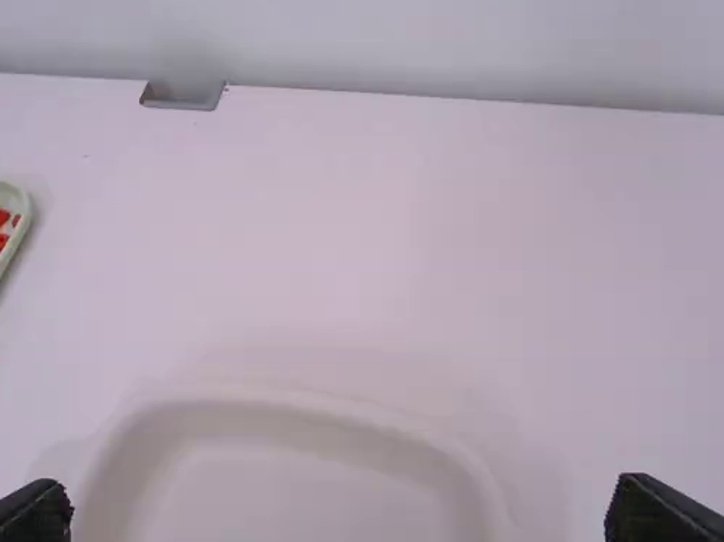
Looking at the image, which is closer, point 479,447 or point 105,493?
point 105,493

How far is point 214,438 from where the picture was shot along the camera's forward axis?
28.5cm

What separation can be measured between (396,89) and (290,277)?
20.2 centimetres

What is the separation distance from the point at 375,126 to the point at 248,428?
0.25 meters

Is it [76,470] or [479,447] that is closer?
[76,470]

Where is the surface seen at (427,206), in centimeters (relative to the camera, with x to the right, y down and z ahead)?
(4.3, -4.2, 38.3)

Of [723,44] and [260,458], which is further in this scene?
[723,44]

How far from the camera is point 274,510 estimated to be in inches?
10.66

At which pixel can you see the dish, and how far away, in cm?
(309,399), 27.0 cm

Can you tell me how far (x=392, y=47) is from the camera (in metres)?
0.44

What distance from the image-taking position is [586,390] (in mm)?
307

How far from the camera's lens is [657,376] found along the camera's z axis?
0.31 m

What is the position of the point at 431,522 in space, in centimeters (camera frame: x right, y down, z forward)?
(3.3, 11.9, 26.4)

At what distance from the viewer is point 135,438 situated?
0.27 metres

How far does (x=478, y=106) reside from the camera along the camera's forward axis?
43.9 cm

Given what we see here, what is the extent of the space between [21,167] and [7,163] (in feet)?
0.04

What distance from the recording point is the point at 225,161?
411 mm

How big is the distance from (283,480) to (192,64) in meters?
0.35

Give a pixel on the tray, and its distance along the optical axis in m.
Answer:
[13,207], 0.382 m
